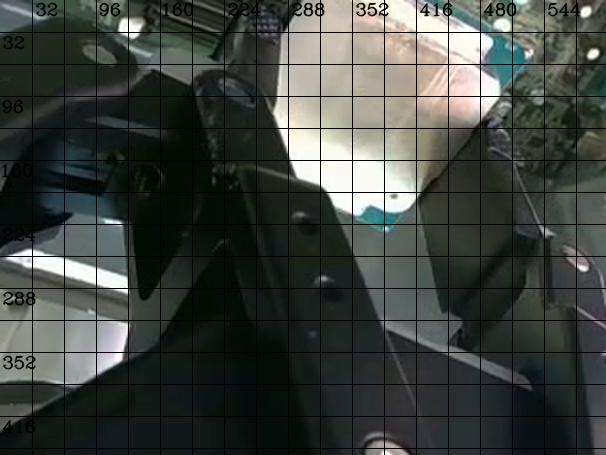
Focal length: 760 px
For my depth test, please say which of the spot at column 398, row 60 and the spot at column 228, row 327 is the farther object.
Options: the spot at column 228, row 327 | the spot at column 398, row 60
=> the spot at column 398, row 60
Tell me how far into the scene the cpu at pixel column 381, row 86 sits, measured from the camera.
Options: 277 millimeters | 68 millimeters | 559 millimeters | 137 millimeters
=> 137 millimeters
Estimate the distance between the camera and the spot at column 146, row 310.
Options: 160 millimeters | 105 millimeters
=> 105 millimeters
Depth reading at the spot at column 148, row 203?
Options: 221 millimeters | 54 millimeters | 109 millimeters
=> 109 millimeters
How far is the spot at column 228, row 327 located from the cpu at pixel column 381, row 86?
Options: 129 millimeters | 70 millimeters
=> 70 millimeters
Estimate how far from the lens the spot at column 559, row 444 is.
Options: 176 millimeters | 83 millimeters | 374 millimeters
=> 83 millimeters
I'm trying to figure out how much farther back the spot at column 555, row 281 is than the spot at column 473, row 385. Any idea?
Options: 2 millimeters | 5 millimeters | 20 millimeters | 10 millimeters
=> 20 millimeters
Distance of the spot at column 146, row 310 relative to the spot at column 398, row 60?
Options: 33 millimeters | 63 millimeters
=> 63 millimeters
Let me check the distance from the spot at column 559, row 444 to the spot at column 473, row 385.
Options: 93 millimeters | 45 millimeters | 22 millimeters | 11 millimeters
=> 11 millimeters
